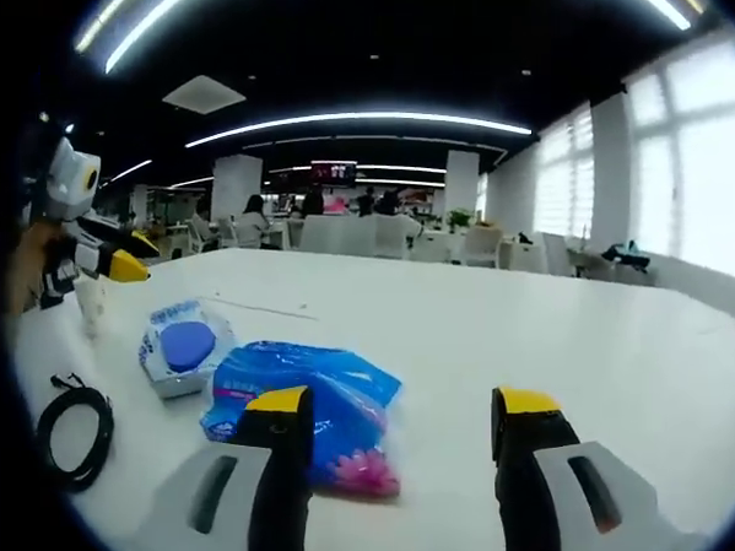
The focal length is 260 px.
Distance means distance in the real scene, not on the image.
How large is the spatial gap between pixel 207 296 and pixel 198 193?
617.8 centimetres

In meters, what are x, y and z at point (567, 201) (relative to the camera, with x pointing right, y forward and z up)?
(2.626, 2.614, 1.005)

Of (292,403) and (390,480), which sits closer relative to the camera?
(292,403)

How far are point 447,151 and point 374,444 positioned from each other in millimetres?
6137

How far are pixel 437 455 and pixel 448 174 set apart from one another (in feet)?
19.165

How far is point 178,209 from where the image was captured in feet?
15.902

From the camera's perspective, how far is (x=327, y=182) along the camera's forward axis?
10.958 feet

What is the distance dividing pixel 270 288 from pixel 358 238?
0.964m

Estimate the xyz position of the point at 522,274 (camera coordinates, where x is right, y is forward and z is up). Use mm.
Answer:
(562, 832, 5)

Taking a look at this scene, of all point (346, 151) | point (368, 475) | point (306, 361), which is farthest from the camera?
point (346, 151)

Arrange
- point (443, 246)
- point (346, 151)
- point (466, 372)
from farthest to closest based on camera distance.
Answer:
point (346, 151)
point (443, 246)
point (466, 372)

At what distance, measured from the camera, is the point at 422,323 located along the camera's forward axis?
392 millimetres

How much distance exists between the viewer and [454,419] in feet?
0.613

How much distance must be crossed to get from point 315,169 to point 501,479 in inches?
143.99

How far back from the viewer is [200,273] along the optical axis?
2.073 feet

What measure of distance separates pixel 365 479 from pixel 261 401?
0.255ft

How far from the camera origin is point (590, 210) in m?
2.069

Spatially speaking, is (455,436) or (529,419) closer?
(529,419)

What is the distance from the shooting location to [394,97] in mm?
3307

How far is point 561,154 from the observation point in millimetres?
2702

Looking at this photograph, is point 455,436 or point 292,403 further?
point 455,436

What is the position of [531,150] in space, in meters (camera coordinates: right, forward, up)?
(3.014, 3.764, 2.395)

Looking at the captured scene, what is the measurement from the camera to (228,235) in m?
2.881
